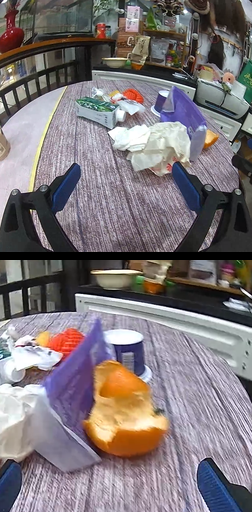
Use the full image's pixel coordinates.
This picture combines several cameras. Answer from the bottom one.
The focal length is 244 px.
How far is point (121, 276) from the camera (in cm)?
81.5
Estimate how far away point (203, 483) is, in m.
0.104
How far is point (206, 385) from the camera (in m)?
0.336
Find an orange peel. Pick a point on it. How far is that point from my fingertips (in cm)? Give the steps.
Where the fingertips would meet: pixel (112, 464), depth: about 12.9 cm
Orange peel: pixel (123, 414), depth: about 22.5 cm
Ahead = object depth - fingertip depth = 22.5 - 12.9 = 9.6 cm
Right of the fingertips: about 1.1 cm
Down from the fingertips: about -2.0 cm
Total distance = sqrt(ahead^2 + right^2 + down^2) = sqrt(9.6^2 + 1.1^2 + (-2.0)^2) = 9.9 cm
